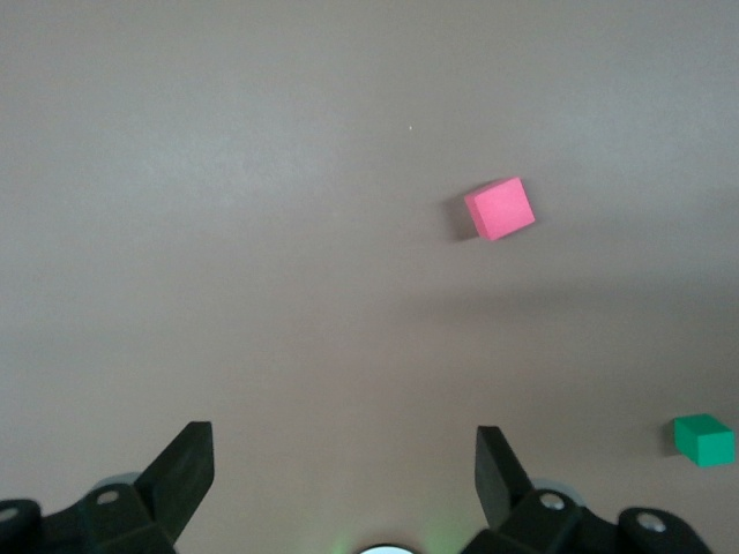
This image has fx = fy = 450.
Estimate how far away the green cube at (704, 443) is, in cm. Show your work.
True size ≈ 7.3 cm
Endpoints: (704, 414), (704, 466)
Size in pixels = 466 - 414 = 52 px
Depth = focal length · true size / size in pixels = 450 · 7.3 / 52 = 63.2 cm
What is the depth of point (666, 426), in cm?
66.6
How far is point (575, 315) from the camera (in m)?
0.632
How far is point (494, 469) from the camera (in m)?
0.125
